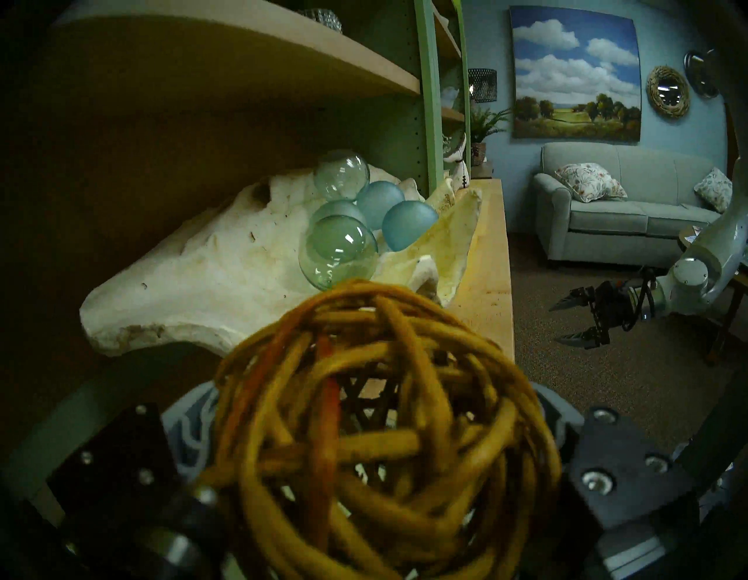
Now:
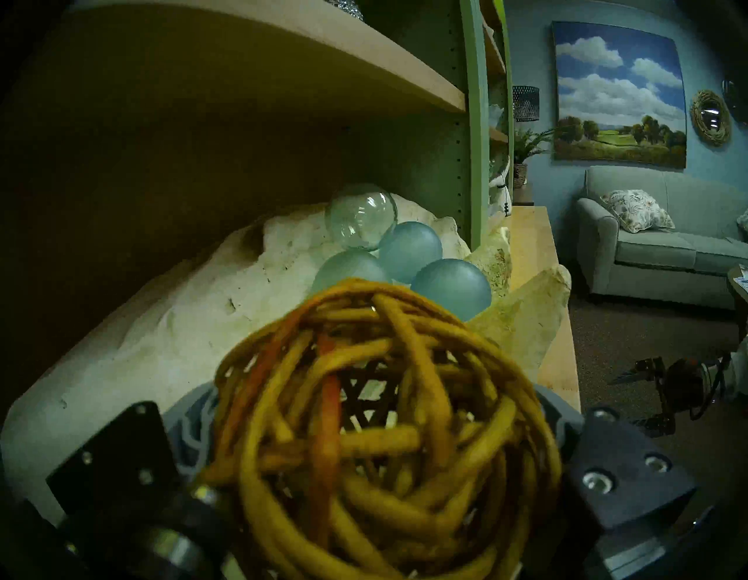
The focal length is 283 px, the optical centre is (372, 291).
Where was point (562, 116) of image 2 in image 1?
[519, 96]
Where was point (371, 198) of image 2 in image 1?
[349, 160]
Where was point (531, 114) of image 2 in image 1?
[488, 95]
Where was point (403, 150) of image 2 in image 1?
[371, 127]
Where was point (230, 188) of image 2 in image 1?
[234, 157]
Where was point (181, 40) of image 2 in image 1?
[252, 49]
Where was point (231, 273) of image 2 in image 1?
[249, 214]
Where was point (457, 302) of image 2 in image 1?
[415, 227]
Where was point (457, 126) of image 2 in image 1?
[414, 106]
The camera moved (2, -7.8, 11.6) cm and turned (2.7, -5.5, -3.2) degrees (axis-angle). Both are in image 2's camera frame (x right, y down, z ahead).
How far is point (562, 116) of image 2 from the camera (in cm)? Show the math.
Match in image 1: (519, 96)
Lens distortion: too large to triangulate
Estimated depth ≈ 211.1 cm
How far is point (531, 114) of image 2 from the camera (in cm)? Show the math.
Match in image 1: (488, 95)
Lens distortion: too large to triangulate
Estimated depth ≈ 202.8 cm
